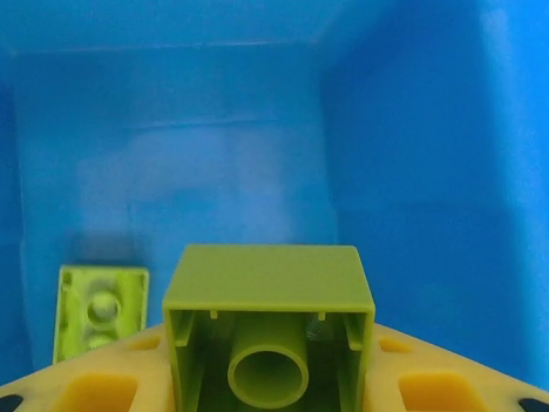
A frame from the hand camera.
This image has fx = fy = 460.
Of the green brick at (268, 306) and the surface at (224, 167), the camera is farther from the surface at (224, 167).
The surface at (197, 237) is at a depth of 18.7cm.
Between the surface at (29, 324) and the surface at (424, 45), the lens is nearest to the surface at (424, 45).
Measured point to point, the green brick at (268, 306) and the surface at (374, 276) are 10.6cm apart.
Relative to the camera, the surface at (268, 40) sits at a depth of 18.8cm.
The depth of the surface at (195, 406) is 7.3cm.
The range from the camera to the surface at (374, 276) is 16.8cm.
